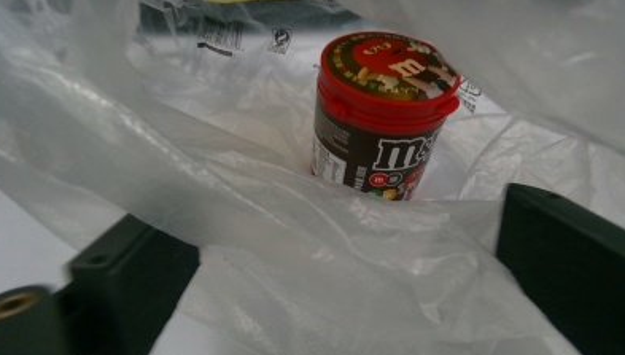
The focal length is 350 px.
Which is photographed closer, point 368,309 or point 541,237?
point 541,237

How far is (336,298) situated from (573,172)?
0.18 meters

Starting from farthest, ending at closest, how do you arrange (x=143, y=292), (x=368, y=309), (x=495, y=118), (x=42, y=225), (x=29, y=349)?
1. (x=495, y=118)
2. (x=42, y=225)
3. (x=368, y=309)
4. (x=143, y=292)
5. (x=29, y=349)

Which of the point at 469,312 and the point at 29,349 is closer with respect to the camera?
the point at 29,349

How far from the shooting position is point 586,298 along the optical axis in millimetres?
68

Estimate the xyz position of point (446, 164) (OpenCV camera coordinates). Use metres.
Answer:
(0.086, -0.008, 0.220)

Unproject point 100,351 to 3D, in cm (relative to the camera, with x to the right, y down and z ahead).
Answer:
(-3.9, 3.2, 6.3)

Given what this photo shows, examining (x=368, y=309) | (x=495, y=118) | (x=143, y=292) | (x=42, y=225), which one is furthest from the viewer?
(x=495, y=118)

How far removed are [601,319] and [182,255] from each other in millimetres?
88

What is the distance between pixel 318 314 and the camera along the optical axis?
0.12m

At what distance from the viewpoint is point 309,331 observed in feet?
0.41

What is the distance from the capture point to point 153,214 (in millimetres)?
79

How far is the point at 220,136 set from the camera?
0.21m

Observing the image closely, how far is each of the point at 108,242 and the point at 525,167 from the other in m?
0.22

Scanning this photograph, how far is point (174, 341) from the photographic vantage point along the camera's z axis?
14.1 cm

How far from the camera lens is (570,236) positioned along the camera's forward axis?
70 mm

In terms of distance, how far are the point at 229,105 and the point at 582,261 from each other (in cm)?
22.1

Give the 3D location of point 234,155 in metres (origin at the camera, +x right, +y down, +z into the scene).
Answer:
(-0.045, -0.013, 0.201)

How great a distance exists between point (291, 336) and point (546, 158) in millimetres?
190

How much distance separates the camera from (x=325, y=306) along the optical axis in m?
0.12

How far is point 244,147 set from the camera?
210 mm

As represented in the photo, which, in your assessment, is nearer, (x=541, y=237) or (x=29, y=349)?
(x=29, y=349)

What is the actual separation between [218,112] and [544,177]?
0.21m
